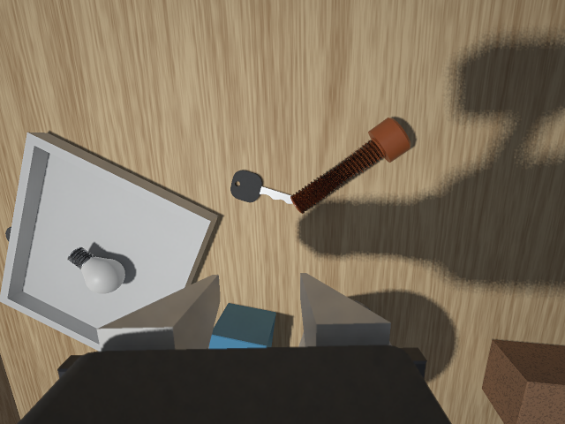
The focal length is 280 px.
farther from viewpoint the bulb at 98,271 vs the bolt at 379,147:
The bulb
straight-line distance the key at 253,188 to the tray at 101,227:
13.8 cm
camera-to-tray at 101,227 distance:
23.9 cm
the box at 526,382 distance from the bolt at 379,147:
17.6 cm
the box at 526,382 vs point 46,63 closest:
The box at 526,382
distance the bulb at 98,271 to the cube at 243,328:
12.2 cm
